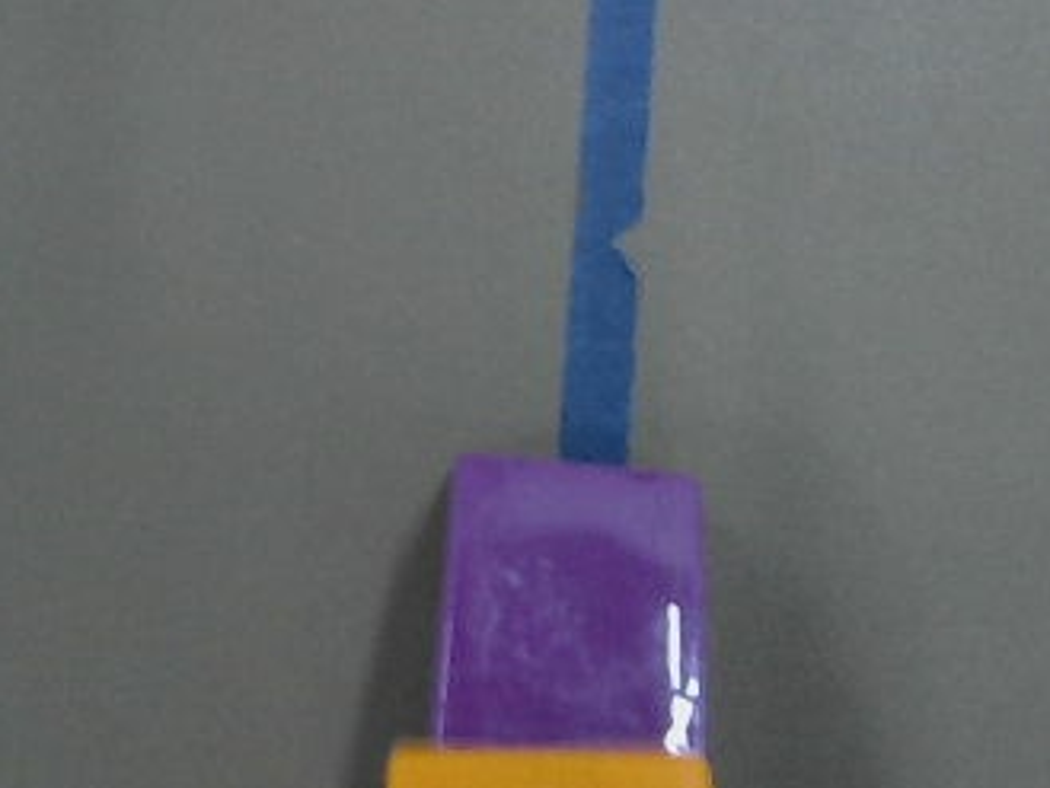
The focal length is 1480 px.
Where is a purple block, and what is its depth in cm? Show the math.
Location: (572, 585)
Endpoints: (445, 600), (703, 608)
Span in the image = sqrt((703 - 445)**2 + (608 - 600)**2) = 258 px
Actual span ~ 3.1 cm
Depth = focal length * actual span / span in the image = 1480 * 3.1 / 258 = 17.8 cm
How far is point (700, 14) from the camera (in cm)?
21.8
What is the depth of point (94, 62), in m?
0.216
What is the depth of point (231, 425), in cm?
20.4
